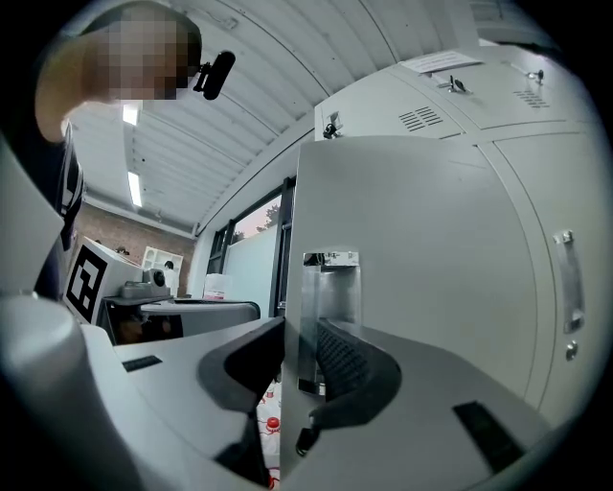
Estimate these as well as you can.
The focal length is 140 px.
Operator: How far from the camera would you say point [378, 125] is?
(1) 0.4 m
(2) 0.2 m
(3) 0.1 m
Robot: 2
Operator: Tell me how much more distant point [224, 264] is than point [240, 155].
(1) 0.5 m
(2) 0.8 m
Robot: 2
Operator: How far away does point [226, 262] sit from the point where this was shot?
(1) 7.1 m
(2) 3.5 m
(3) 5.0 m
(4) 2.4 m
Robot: 4
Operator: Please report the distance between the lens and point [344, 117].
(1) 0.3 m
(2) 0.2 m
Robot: 1
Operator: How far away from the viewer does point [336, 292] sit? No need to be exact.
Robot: 0.1 m
